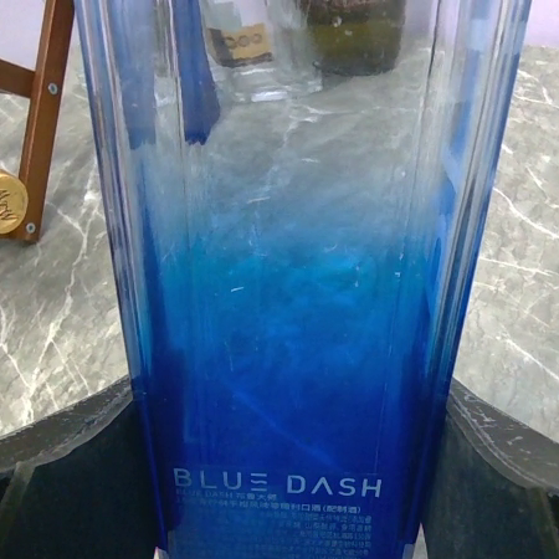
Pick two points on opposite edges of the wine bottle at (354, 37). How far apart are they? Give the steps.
Actual span ≈ 1.2 cm
Edges: (312, 37), (400, 37)
Apparent span = 400 − 312 = 88 px
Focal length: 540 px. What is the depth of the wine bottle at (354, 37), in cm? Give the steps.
Distance from the camera = focal length × actual span ÷ apparent span = 540 × 1.2 ÷ 88 = 7.4 cm
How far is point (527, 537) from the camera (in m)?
0.061
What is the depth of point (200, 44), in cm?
7.4
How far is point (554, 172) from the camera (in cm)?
39.8
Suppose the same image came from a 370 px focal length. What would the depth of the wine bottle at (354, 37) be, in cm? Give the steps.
Distance from the camera = focal length × actual span ÷ apparent span = 370 × 1.2 ÷ 88 = 5.0 cm
